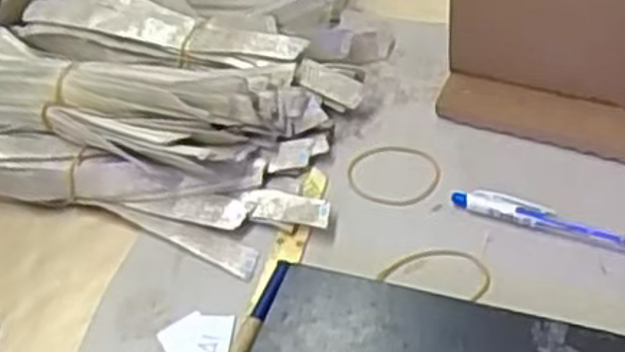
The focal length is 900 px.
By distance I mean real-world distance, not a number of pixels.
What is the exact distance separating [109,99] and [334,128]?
0.13m

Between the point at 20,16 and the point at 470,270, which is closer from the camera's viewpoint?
the point at 470,270

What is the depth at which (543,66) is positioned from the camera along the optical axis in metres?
0.52

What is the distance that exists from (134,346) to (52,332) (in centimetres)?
4.7

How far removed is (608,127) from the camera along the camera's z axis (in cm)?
50.6

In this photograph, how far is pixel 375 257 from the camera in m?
0.49

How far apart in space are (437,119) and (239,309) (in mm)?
163

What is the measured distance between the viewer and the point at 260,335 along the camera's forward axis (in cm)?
43.9

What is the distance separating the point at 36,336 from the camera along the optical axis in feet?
1.61

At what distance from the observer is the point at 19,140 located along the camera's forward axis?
1.773 feet

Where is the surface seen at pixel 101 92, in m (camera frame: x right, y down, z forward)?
(-0.121, -0.049, 0.536)

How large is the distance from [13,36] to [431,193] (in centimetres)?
29.7

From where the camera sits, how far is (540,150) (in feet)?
1.68

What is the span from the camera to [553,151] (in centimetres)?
50.9

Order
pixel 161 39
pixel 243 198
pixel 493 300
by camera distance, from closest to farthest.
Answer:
pixel 493 300 → pixel 243 198 → pixel 161 39

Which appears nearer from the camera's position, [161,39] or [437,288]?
[437,288]

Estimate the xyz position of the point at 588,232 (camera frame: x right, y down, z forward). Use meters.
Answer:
(0.146, 0.030, 0.468)

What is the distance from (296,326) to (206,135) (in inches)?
5.11

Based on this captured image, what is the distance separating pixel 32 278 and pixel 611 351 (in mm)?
308

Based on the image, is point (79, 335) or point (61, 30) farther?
point (61, 30)

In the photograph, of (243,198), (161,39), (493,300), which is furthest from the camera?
(161,39)

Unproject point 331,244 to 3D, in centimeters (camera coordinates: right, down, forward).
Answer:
(1.1, 3.7, 49.6)

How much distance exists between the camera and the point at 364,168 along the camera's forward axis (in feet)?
1.71
